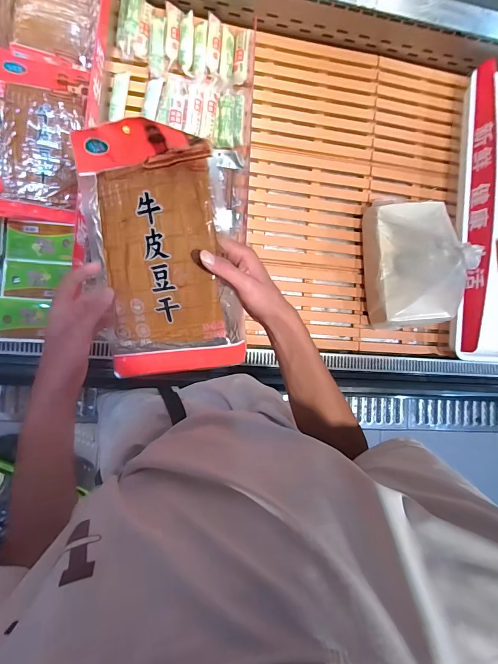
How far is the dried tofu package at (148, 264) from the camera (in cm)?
43.9
